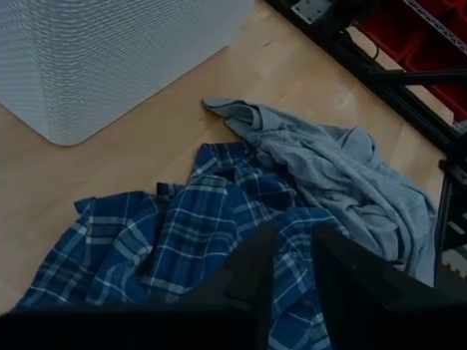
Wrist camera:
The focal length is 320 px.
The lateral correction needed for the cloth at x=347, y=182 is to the right.
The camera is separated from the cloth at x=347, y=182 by 37.4cm.
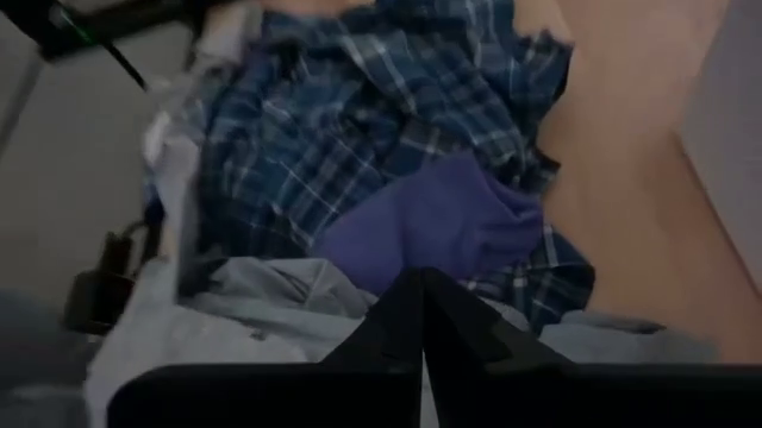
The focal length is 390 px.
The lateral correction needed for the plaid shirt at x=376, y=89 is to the left.
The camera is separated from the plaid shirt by 27.3cm.
